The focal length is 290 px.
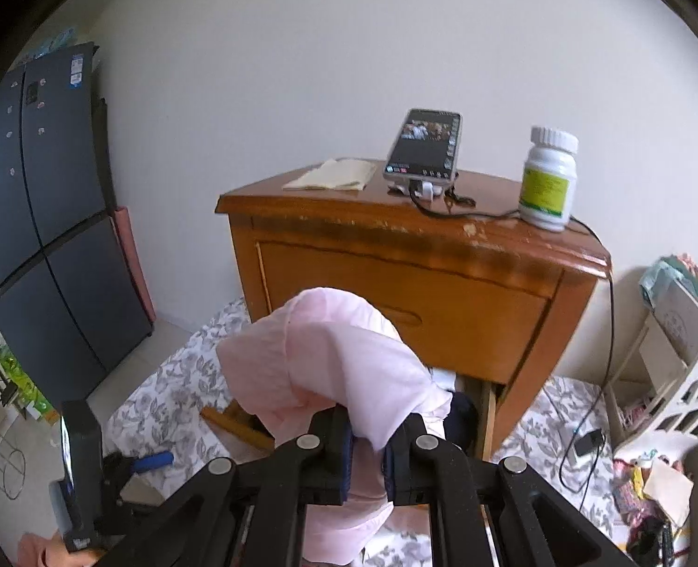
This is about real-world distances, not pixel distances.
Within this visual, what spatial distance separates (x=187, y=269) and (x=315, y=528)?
1330 millimetres

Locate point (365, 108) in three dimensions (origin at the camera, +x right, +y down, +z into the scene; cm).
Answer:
(3.2, -41.1, 58.0)

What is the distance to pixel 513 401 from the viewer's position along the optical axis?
0.34 m

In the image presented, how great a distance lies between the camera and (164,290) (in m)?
1.41

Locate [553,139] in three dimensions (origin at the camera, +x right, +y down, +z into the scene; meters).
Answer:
(0.188, -0.142, 0.193)

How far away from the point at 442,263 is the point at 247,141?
72.5 cm

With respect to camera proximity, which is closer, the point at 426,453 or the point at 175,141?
the point at 426,453

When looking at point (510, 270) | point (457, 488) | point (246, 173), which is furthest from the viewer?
point (246, 173)

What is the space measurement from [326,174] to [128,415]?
79.1 cm

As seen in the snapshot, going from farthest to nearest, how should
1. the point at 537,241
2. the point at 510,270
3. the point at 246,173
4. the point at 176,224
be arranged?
the point at 176,224 → the point at 246,173 → the point at 510,270 → the point at 537,241

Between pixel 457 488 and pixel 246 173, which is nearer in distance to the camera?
pixel 457 488

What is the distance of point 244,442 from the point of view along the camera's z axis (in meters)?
0.30

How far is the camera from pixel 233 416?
35.7cm

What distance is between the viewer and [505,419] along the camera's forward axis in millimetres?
359

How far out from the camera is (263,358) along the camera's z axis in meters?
0.11

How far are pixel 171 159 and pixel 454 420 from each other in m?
1.23

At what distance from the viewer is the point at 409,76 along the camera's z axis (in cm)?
49.8

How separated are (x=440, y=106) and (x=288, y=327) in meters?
0.61

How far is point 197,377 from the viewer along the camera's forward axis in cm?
69.5

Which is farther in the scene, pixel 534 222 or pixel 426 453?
pixel 534 222

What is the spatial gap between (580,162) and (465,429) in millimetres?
583

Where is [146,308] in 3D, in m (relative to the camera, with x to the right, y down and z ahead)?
(-1.316, 0.130, 1.513)

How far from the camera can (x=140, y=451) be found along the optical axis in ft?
1.55
